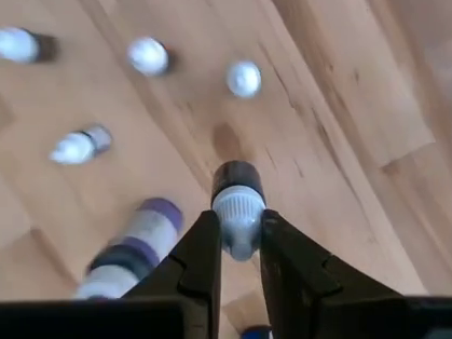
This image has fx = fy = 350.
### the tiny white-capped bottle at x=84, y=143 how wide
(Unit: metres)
0.019 metres

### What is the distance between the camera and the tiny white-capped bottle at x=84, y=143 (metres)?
0.203 metres

